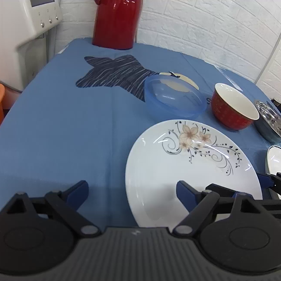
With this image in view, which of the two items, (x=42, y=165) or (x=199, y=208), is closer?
(x=199, y=208)

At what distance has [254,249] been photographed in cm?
3.9

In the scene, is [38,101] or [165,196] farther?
[38,101]

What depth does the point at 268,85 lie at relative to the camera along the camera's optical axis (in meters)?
0.687

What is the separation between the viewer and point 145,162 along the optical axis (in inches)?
6.88

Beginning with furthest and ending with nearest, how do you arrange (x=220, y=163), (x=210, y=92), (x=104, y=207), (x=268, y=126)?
(x=210, y=92)
(x=268, y=126)
(x=220, y=163)
(x=104, y=207)

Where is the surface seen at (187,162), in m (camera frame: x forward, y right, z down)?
(0.202, 0.061, 0.028)

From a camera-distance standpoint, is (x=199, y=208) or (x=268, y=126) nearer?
(x=199, y=208)

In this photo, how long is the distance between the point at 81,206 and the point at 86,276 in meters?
0.117

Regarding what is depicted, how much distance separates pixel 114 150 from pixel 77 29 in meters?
0.533

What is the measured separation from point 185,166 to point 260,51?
2.590ft

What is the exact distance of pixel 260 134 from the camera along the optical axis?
0.319 metres

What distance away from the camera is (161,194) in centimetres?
16.5

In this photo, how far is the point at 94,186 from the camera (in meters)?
0.159

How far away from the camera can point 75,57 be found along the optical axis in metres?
0.347

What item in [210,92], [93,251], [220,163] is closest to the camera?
[93,251]

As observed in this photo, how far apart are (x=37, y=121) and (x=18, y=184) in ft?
0.323

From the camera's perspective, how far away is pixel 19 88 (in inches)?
14.56

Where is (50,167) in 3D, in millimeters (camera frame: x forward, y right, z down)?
(158, -100, 30)

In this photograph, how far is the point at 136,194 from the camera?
5.56 inches

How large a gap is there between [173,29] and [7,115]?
23.31 inches

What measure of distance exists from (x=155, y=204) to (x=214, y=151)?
124 millimetres

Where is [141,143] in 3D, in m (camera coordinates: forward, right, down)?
(0.174, 0.001, 0.003)
